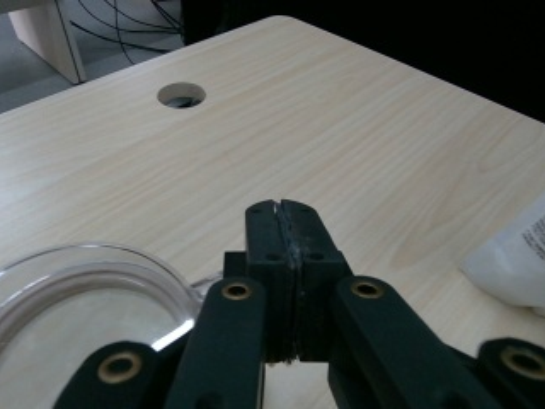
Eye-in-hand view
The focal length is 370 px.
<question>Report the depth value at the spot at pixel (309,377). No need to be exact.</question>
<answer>about 20 cm</answer>
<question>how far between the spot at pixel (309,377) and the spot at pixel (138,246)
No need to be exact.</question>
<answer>about 14 cm</answer>
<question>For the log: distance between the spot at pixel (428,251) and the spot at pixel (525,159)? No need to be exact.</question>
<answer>about 17 cm</answer>
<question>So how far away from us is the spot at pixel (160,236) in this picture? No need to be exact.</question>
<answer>about 25 cm</answer>
